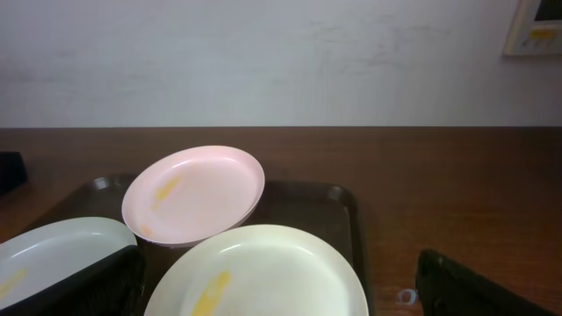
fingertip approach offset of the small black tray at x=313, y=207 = 25.0 cm
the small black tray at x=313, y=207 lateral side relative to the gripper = right
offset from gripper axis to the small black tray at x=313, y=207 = right: 4.5 cm, down: 15.0 cm
